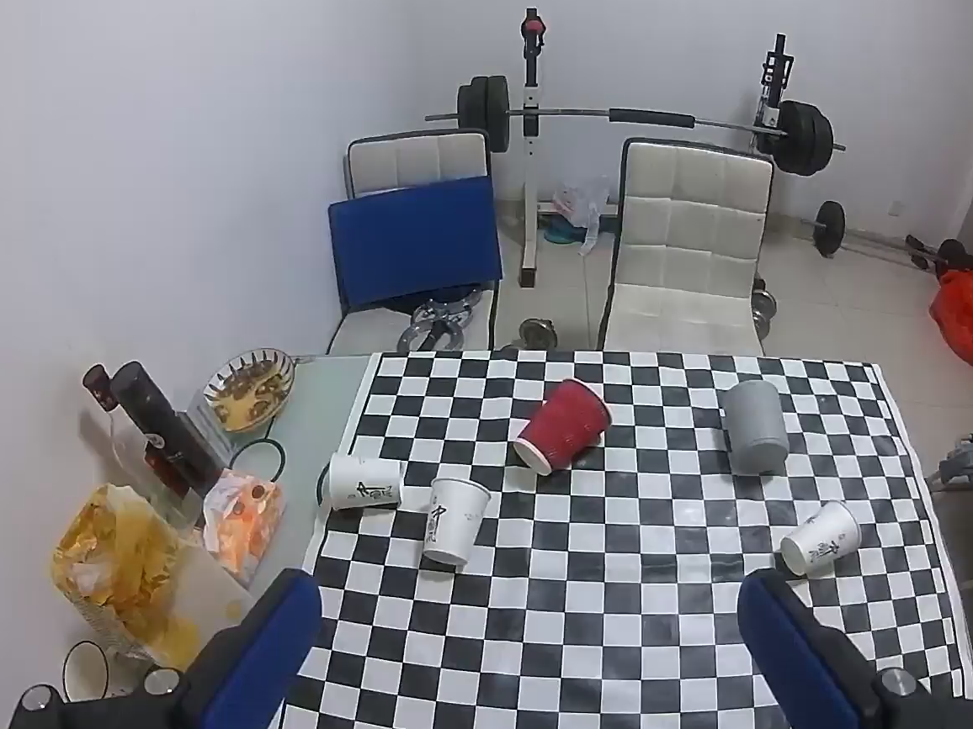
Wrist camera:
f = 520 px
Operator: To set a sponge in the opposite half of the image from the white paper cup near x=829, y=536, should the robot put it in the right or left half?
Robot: left
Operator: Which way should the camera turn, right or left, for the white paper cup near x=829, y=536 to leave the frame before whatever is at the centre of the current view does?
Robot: left
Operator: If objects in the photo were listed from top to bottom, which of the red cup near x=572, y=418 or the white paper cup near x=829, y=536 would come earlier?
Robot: the red cup
